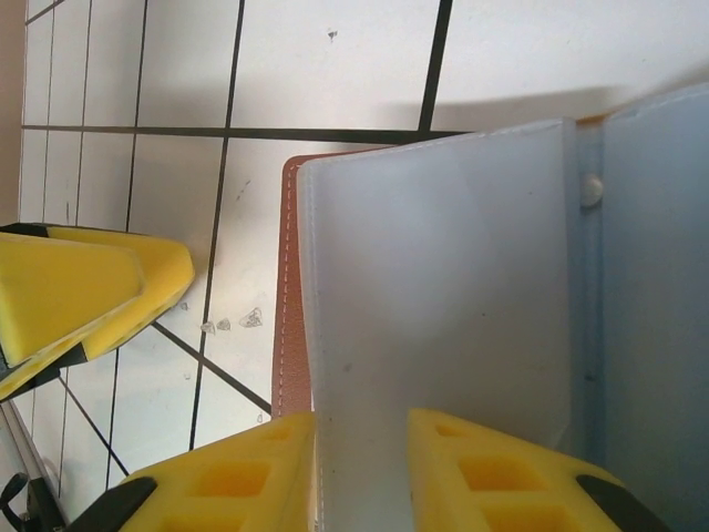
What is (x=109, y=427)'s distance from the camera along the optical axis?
282 mm

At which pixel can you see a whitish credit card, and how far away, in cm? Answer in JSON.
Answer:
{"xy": [432, 288], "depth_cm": 9.1}

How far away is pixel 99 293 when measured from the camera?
12.7cm

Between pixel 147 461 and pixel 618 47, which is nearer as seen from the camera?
pixel 618 47

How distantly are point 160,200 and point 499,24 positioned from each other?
0.185 metres

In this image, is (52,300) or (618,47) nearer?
(618,47)

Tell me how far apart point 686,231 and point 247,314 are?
142 millimetres

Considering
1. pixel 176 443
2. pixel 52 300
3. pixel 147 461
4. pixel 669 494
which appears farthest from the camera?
pixel 147 461

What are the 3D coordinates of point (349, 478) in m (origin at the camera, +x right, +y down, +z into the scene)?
(-0.001, 0.045, 0.094)

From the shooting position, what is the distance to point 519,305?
0.271 feet

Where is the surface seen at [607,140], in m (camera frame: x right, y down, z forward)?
(0.048, -0.025, 0.082)

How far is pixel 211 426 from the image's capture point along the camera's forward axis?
7.60 inches

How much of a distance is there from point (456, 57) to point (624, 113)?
4.4 centimetres

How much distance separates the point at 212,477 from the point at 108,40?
0.308 m

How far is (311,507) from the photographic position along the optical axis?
79 millimetres

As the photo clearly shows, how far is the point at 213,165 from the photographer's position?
0.622 feet

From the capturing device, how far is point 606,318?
79mm

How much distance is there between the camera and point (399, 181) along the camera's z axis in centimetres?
10.3
